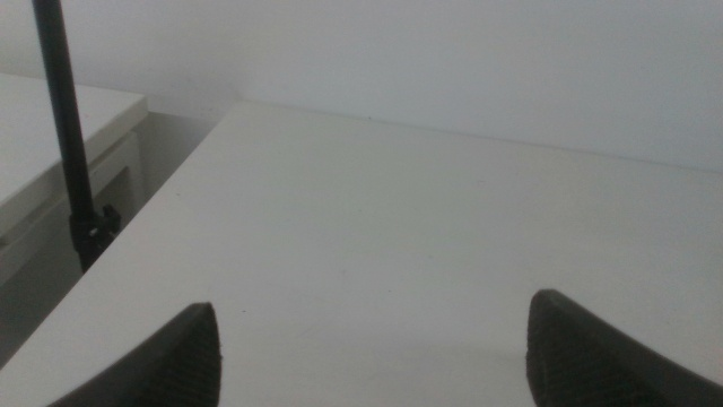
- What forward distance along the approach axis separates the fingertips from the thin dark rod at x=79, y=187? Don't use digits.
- thirty-four centimetres
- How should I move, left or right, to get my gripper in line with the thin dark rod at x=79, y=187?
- left
